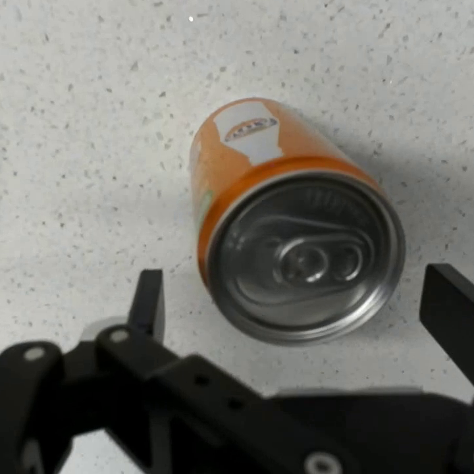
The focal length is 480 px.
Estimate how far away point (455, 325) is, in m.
0.139
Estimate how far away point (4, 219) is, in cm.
22.9
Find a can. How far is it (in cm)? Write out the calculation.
Pixel: (299, 249)
Endpoints: (214, 302), (346, 155)
Size in pixels = √((346 - 214)² + (302 - 155)²) = 198 px
True size ≈ 5.3 cm
Depth = focal length · true size / size in pixels = 480 · 5.3 / 198 = 12.8 cm
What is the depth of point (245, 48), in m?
0.203
